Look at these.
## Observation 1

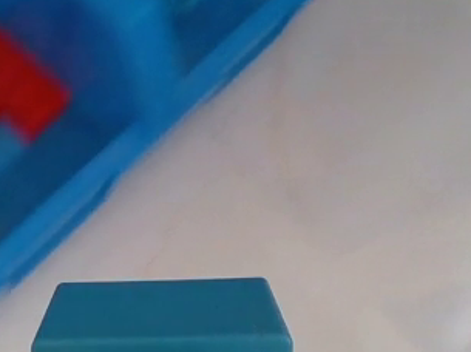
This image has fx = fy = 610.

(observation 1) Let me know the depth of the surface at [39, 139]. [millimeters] 331 millimetres
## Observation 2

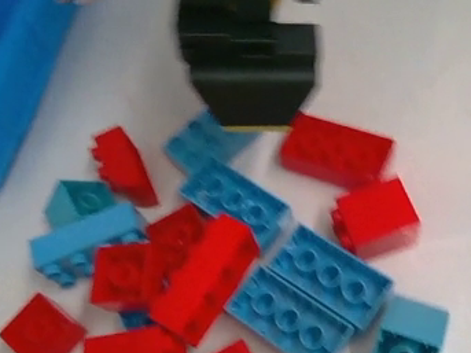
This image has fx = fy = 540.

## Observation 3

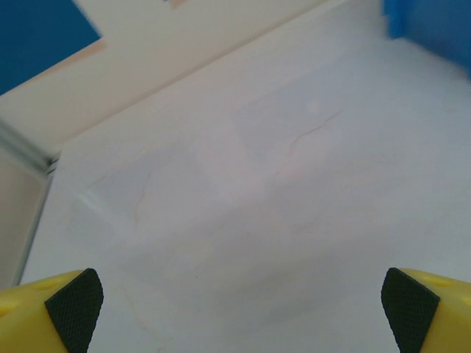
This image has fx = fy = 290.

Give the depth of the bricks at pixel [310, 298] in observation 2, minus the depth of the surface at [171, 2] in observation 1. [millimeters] -89 millimetres
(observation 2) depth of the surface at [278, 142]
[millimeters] 360 millimetres
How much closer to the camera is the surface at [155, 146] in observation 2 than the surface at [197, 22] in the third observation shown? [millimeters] 127 millimetres
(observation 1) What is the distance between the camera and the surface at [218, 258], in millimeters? 348 millimetres
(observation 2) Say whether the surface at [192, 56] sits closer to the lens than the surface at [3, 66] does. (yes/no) yes
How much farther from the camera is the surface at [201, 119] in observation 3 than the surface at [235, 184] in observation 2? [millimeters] 120 millimetres
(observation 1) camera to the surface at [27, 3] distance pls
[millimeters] 289 millimetres
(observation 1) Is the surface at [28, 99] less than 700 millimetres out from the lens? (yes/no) yes
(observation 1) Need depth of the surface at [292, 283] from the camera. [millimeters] 358 millimetres
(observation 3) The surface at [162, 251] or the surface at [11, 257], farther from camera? the surface at [11, 257]
